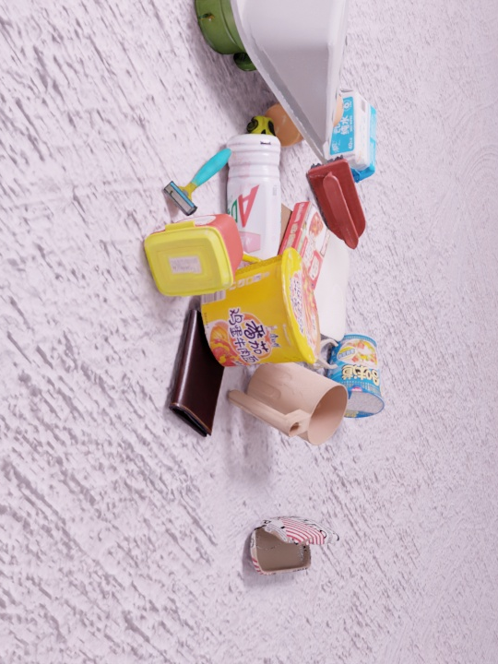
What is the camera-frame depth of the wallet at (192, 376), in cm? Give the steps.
Opposite edges: (198, 301), (175, 414)
True size parallel to the image plane ~ 13.4 cm
Size in pixels = sqrt((198 - 175)**2 + (414 - 301)**2) = 115 px
Focal length ~ 850 px
Distance = focal length * true size / size in pixels = 850 * 13.4 / 115 = 99.0 cm
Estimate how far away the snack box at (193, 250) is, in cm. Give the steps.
Opposite edges: (145, 255), (243, 255)
True size parallel to the image plane ~ 10.6 cm
Size in pixels = 243 - 145 = 98 px
Distance = focal length * true size / size in pixels = 850 * 10.6 / 98 = 91.9 cm
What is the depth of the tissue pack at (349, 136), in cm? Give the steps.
Opposite edges: (356, 91), (355, 180)
True size parallel to the image plane ~ 14.3 cm
Size in pixels = sqrt((356 - 355)**2 + (180 - 91)**2) = 89 px
Distance = focal length * true size / size in pixels = 850 * 14.3 / 89 = 136.6 cm
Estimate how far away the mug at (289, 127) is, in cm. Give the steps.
Opposite edges: (273, 129), (341, 97)
True size parallel to the image plane ~ 10.6 cm
Size in pixels = sqrt((341 - 273)**2 + (129 - 97)**2) = 75 px
Distance = focal length * true size / size in pixels = 850 * 10.6 / 75 = 120.1 cm
